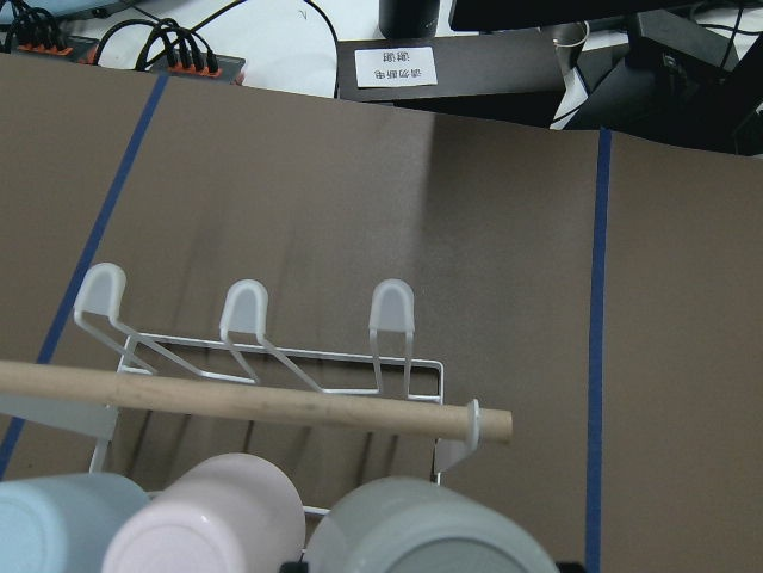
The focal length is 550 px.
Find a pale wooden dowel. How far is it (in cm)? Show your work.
Position in the image: (128, 390)
Edges: (231, 418), (234, 385)
Apparent span = √((234 − 231)² + (418 − 385)²) = 33 px
Real span ≈ 1.3 cm
Distance = focal length × real span ÷ apparent span = 550 × 1.3 ÷ 33 = 21.7 cm
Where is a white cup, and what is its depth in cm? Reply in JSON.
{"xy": [398, 524], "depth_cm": 13.2}
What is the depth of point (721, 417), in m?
0.394
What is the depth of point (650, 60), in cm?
58.7
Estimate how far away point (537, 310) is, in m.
0.423
